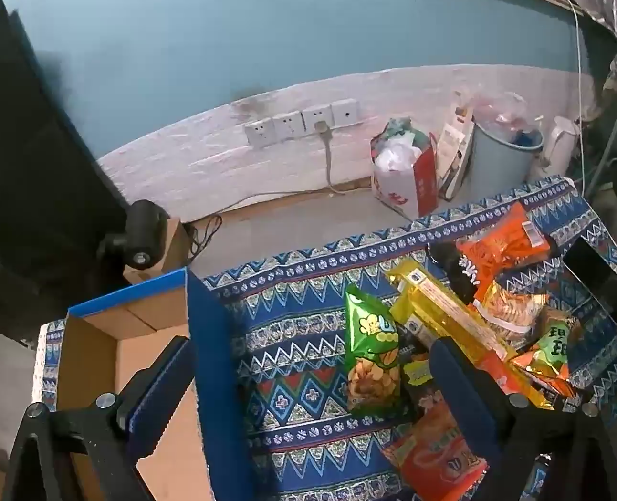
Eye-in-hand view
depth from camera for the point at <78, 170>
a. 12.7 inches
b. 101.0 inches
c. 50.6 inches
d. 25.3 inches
d
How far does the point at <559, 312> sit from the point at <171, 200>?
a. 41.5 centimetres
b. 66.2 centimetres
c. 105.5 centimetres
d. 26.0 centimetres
c
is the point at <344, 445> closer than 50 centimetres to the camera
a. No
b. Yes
b
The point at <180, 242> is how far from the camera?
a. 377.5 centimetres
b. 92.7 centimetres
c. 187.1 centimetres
b
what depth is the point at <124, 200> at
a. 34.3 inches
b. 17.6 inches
a
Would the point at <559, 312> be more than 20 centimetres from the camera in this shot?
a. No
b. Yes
b
